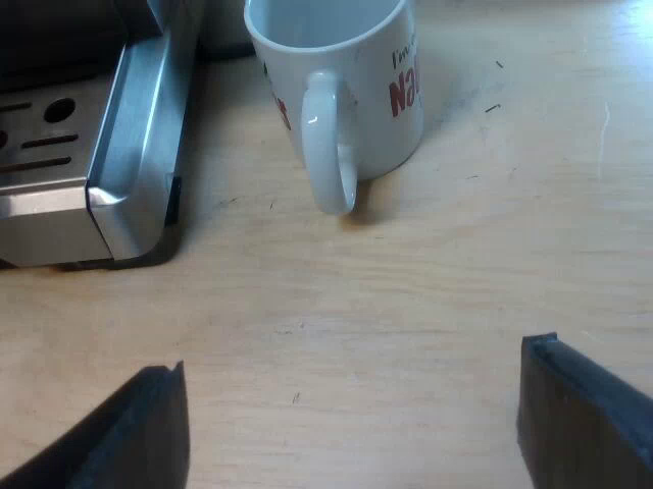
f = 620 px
Q1. the white mug at (342,87) further than 6 inches from cam
A1. Yes.

Q2. the surface at (411,222) further than 20 inches from cam
A2. No.

Q3. the surface at (549,215) further than 6 inches from cam
A3. Yes.

Q4. the surface at (143,80) further than 23 inches from cam
A4. No.

